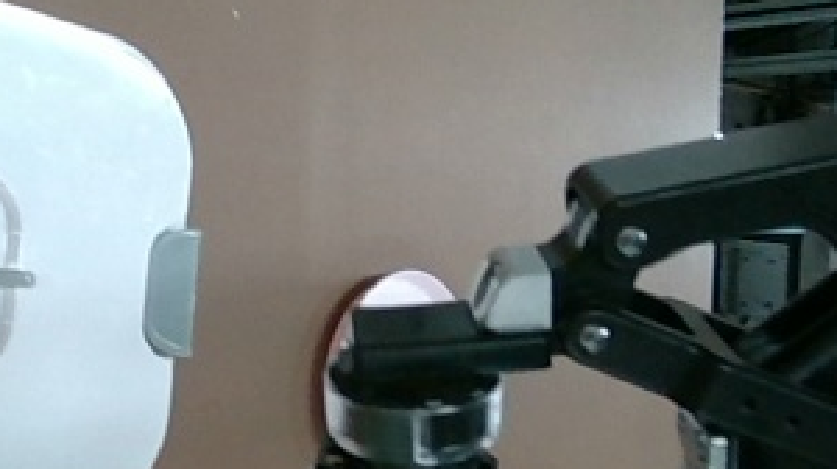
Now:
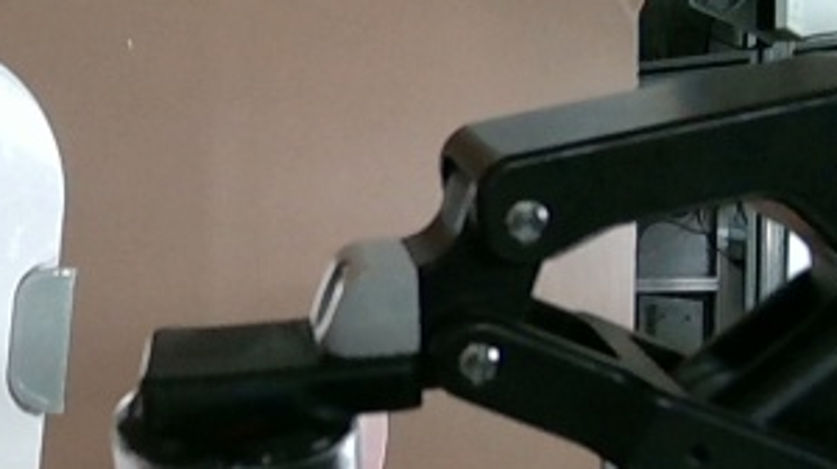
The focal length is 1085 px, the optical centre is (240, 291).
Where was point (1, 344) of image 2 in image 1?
[138, 297]
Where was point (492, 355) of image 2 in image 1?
[603, 333]
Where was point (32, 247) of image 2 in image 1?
[163, 211]
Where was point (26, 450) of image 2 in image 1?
[159, 388]
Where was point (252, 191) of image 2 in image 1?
[347, 149]
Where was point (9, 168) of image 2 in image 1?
[147, 142]
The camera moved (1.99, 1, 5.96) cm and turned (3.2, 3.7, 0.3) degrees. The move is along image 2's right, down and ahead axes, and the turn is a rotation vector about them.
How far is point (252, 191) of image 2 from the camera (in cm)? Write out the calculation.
Same point in image 1: (347, 149)
Lens distortion: small
Corrected for the turn = (347, 149) rotated by (-3.2, -3.7, -0.3) degrees = (276, 210)
Shift in x = 276 - 252 = 24 px
Pixels from centre = 276 - 240 = 36 px
Depth = (focal length · move right - pixels from centre · move ahead) / shift = (1085 · 1.99 - 36 · 5.96) / 24 = (2159.15 - 214.56) / 24 = 1944.59 / 24 = 81.0 cm
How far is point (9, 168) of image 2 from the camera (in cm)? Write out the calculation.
Same point in image 1: (147, 142)
Lens distortion: small
Corrected for the turn = (147, 142) rotated by (-3.2, -3.7, -0.3) degrees = (76, 203)
Shift in x = 76 - 9 = 67 px
Pixels from centre = 76 - 240 = -164 px
Depth = (focal length · move right - pixels from centre · move ahead) / shift = (1085 · 1.99 - (-164) · 5.96) / 67 = (2159.15 - (-977.44)) / 67 = 3136.59 / 67 = 46.8 cm
